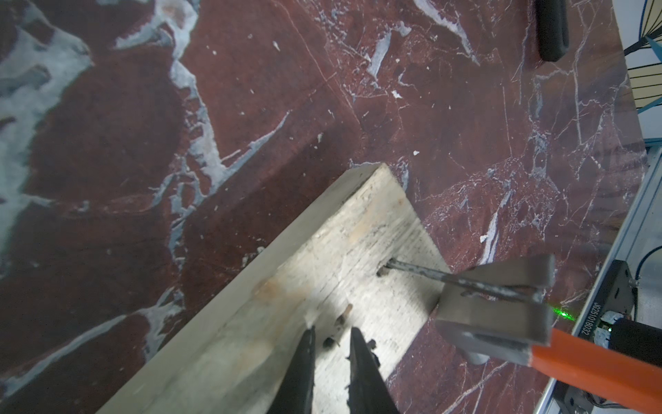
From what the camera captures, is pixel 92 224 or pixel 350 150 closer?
pixel 92 224

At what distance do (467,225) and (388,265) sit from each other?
0.395ft

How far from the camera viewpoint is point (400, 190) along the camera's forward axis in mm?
115

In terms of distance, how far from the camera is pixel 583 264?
11.13 inches

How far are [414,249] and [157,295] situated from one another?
0.417 feet

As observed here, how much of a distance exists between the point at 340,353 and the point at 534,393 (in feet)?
0.936

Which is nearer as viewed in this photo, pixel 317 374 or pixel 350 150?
pixel 317 374

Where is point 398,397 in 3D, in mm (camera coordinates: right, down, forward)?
(50, 133, 171)

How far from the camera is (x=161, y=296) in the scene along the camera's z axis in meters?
0.110

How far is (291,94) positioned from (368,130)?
0.053 meters

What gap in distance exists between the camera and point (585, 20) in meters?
0.264

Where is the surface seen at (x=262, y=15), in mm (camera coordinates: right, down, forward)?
(-36, -95, 124)

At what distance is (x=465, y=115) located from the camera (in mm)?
190

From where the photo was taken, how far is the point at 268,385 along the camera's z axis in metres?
0.092

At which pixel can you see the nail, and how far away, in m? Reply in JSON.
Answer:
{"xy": [422, 272], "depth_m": 0.111}

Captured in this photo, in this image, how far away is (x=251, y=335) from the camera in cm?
8.9

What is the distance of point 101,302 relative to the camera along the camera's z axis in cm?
10.1
